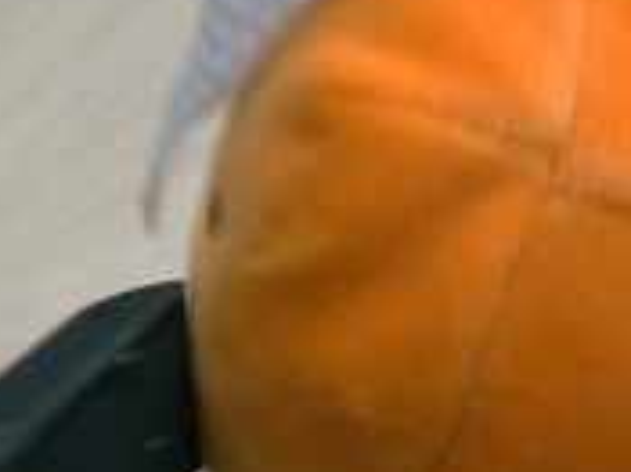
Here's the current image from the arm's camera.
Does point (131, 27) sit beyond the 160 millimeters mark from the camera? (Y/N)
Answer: Y.
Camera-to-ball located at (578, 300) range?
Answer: 58 millimeters.
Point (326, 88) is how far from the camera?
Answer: 66 millimeters.
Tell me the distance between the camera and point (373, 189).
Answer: 63 millimeters.
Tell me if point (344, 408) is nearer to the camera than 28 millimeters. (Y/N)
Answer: N.
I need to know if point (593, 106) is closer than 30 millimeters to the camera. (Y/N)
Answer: N.
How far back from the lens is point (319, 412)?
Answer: 68 millimeters.
